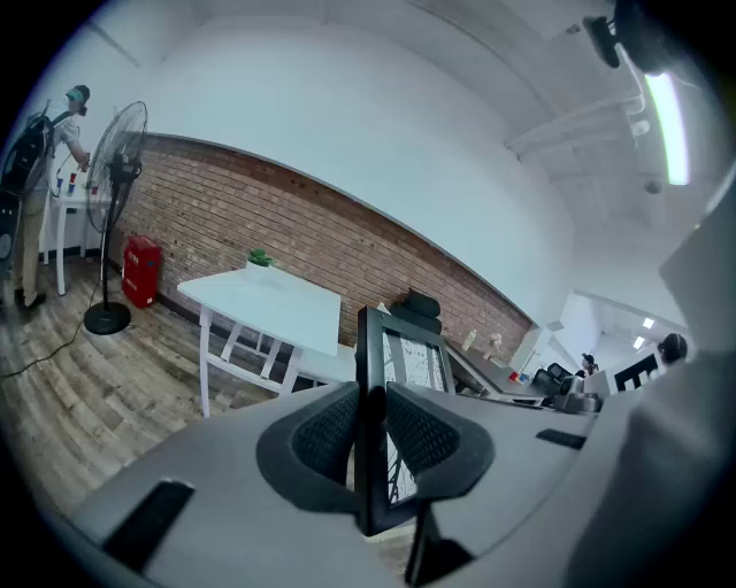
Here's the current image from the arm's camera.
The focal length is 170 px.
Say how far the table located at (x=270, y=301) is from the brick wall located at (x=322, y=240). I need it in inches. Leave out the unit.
27.1
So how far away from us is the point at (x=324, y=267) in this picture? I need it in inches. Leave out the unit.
49.4
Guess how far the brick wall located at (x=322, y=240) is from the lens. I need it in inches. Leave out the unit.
47.5
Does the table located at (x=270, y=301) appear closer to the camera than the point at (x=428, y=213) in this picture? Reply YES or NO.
YES.
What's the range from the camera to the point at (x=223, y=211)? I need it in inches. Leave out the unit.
39.7
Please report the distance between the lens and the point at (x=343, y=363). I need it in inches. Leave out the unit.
41.9
